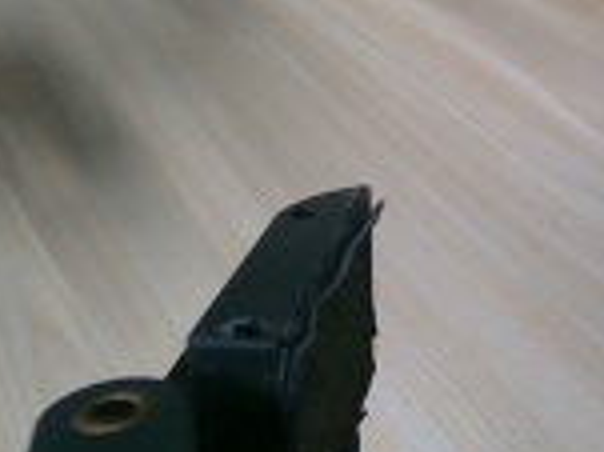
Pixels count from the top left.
Query: Guess how far point <474, 414> is from the lens. Give it in mm. A rough figure will do.
Result: Roughly 208 mm
Query: Tell which is farther away: point <278, 42> or point <282, 346>.
Result: Point <278, 42>
Query: What is the distance between the camera and point <194, 38>? Give it in mm. A rough figure will do.
Result: Roughly 331 mm
Query: Say the depth of point <446, 210>. Give it in mm. A rough figure will do.
Result: Roughly 239 mm
Query: Looking at this photo, what's the depth of point <294, 54>? Give it in mm. A rough figure will do.
Result: Roughly 299 mm
Query: Kindly provide the distance between point <294, 54> and point <278, 42>. Give it in mm. A rough figure will do.
Result: Roughly 11 mm
Query: Please report the distance between the lens and point <18, 334>. Give it in mm. A rough figure will do.
Result: Roughly 304 mm
Query: Point <282, 346> is how far from point <18, 334>? Give it in mm. A rough figure will do.
Result: Roughly 248 mm
